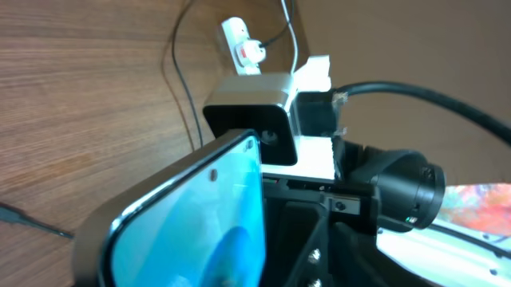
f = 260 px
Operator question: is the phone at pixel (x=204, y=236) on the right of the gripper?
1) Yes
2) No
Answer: 2)
